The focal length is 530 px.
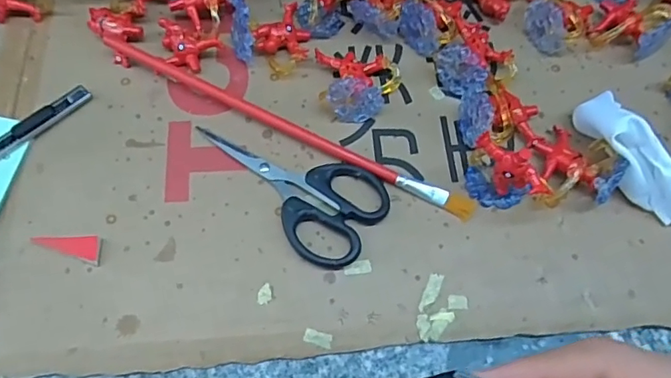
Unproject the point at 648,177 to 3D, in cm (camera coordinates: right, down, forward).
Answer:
(18.9, -0.7, 32.6)

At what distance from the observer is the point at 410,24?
14.63 inches

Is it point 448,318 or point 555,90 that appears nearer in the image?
point 448,318

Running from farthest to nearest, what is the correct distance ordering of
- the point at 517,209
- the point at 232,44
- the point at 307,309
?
the point at 232,44 > the point at 517,209 > the point at 307,309

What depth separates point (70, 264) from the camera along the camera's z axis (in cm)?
29.5

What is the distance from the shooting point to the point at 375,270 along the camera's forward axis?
1.015 ft

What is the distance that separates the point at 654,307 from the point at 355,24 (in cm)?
26.5

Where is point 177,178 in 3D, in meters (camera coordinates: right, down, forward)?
(-0.098, -0.007, 0.325)

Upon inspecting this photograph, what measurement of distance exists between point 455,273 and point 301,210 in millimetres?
97

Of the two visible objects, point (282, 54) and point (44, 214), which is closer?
point (44, 214)

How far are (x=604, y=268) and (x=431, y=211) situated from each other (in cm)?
10.7

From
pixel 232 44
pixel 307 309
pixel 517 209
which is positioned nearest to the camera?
pixel 307 309

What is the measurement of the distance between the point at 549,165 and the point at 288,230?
0.167 m

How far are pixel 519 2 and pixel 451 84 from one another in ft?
0.334

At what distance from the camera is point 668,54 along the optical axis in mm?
396

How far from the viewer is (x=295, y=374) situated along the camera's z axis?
0.943 ft

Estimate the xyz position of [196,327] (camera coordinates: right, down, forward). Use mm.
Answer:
(-76, 76, 287)

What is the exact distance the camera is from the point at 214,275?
0.300m

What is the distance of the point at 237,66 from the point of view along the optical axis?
0.365m

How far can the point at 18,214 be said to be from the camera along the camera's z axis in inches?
11.97

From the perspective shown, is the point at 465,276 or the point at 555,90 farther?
the point at 555,90

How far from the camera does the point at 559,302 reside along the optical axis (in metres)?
0.309

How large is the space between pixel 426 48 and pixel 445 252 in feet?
0.485
